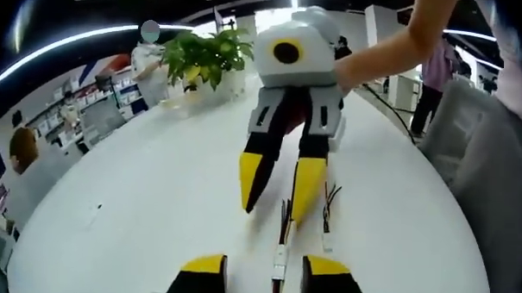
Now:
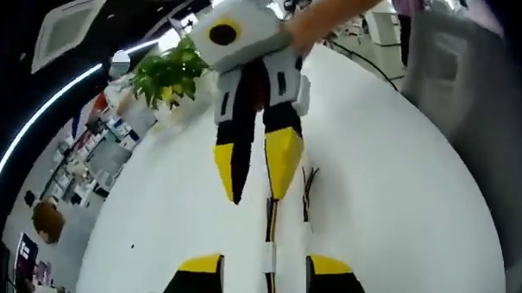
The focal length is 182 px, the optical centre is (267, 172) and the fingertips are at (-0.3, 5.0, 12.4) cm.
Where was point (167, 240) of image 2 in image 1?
[145, 214]
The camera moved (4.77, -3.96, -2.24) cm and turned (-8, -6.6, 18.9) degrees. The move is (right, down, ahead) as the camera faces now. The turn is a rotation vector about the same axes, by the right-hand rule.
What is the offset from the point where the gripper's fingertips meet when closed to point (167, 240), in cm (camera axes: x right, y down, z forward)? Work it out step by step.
In image 1: (145, 214)
Lens distortion: too large to triangulate
Estimated depth ≈ 26.3 cm
Right of the camera ≈ -17.0 cm
Down from the camera ≈ 11.6 cm
Offset = (right, down, depth) − fingertips = (-17.0, 11.6, 26.3) − (-0.3, 5.0, 12.4) = (-16.7, 6.6, 13.9) cm
Between the fingers? no
